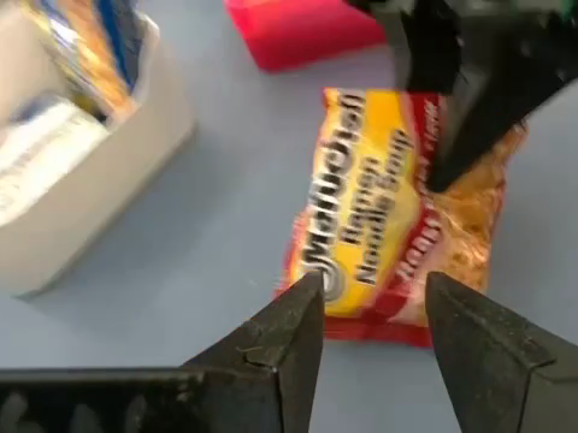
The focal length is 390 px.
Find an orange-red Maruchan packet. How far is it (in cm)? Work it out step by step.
Location: (383, 232)
Endpoints: (372, 338), (428, 94)
Span in the image = sqrt((428 - 372)**2 + (338 - 94)**2) = 250 px
Physical span ~ 11.4 cm
Distance = focal length * physical span / span in the image = 390 * 11.4 / 250 = 17.8 cm
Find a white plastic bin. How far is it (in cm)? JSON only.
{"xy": [12, 257], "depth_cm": 22.2}
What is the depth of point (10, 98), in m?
0.295
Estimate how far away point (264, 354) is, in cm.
6.2
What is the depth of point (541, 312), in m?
0.204
